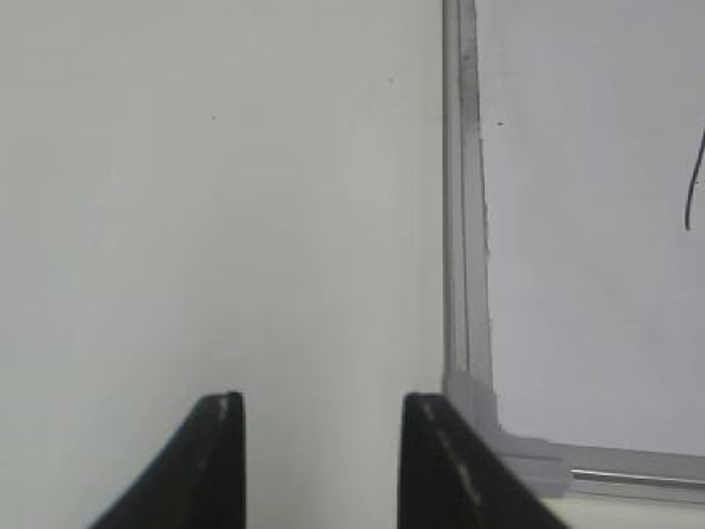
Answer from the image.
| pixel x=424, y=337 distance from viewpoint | 15.9in |
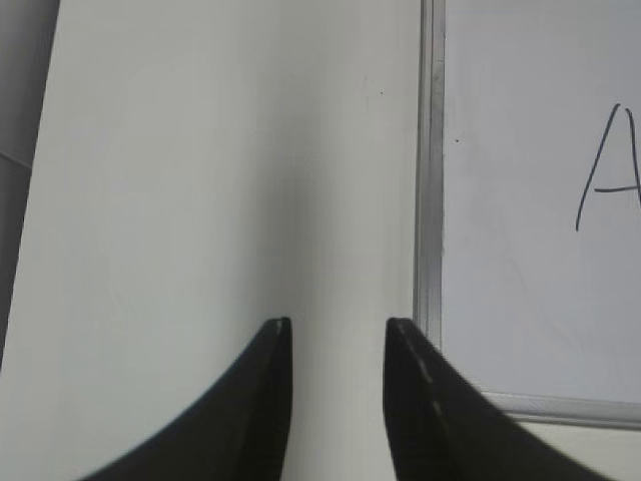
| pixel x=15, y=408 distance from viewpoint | 15.3in |
